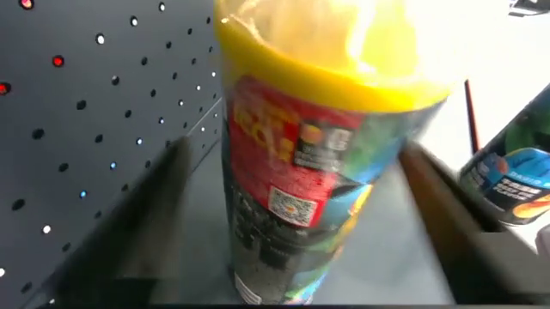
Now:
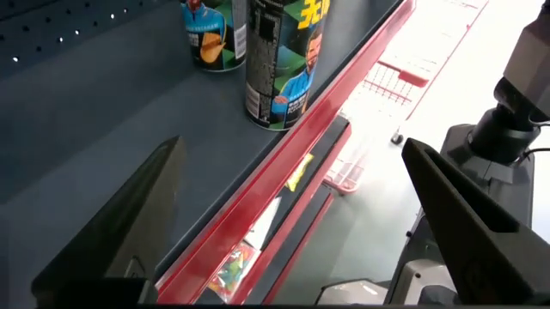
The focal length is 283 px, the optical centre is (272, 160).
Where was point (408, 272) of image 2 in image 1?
out of view
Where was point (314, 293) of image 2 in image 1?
out of view
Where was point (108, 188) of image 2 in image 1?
out of view
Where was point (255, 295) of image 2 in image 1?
out of view
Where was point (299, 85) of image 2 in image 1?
out of view
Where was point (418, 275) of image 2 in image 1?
out of view
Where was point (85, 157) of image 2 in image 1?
out of view
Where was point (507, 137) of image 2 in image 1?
out of view
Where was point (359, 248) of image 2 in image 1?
out of view
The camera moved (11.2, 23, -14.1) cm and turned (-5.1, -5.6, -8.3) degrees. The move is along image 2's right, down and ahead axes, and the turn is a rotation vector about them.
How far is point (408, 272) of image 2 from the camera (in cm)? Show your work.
Same point in image 1: out of view, so can't triangulate
Depth by eye ≈ 40.3 cm
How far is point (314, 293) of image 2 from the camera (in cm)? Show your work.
Same point in image 1: out of view, so can't triangulate
Depth by eye ≈ 113.4 cm
